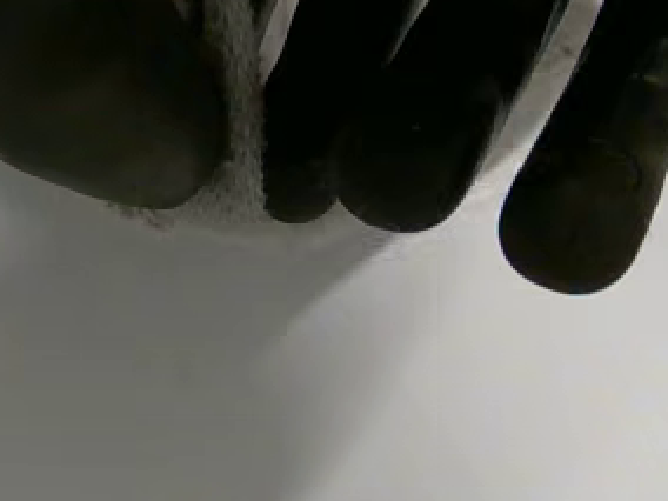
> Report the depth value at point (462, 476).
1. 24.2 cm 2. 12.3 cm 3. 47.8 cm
1. 24.2 cm
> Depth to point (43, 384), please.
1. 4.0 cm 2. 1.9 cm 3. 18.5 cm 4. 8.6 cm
3. 18.5 cm
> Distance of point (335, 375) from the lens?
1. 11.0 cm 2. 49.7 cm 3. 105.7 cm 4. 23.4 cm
4. 23.4 cm
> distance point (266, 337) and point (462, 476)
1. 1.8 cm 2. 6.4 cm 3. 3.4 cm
2. 6.4 cm
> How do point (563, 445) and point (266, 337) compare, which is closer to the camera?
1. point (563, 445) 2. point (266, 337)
2. point (266, 337)
